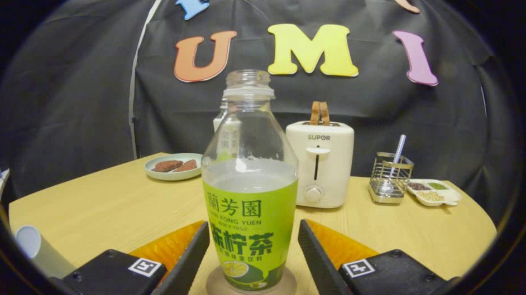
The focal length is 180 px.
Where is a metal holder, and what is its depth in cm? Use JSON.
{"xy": [392, 169], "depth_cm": 30.9}
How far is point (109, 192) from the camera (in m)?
0.359
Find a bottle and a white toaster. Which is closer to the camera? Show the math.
Bottle: at (250, 173), depth ≈ 10.8 cm
White toaster: at (322, 143), depth ≈ 29.3 cm
Depths: 10.8 < 29.3
Closer: bottle
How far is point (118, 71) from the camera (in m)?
0.667
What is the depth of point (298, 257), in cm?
20.1
